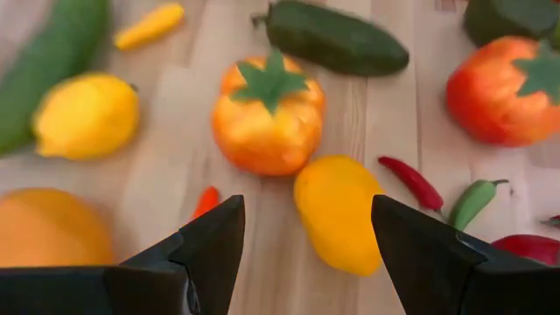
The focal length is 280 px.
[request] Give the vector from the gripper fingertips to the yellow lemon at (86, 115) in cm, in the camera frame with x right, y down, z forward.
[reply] (-13.2, -4.7, 6.5)
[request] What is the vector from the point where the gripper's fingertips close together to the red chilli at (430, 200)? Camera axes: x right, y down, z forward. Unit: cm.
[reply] (9.8, 1.0, 9.7)
